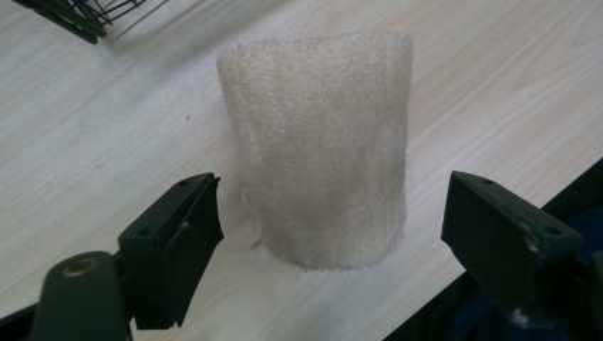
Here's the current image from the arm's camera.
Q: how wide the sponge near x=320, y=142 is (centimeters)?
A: 5.4 centimeters or so.
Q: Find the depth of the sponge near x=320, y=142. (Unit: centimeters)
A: 8.8 centimeters or so.
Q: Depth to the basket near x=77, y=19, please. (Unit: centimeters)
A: About 10.0 centimeters from the camera.
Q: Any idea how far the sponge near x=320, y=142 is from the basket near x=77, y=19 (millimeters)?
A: roughly 90 millimeters
